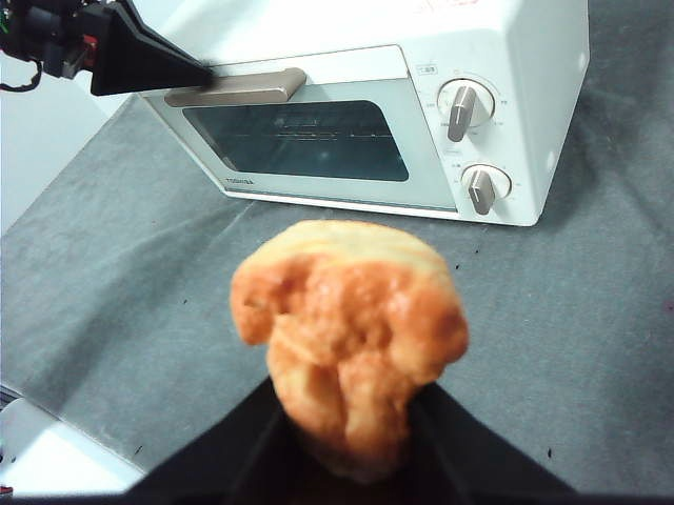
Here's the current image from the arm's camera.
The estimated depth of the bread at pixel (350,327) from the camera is 83 mm.
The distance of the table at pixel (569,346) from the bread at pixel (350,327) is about 307 mm.
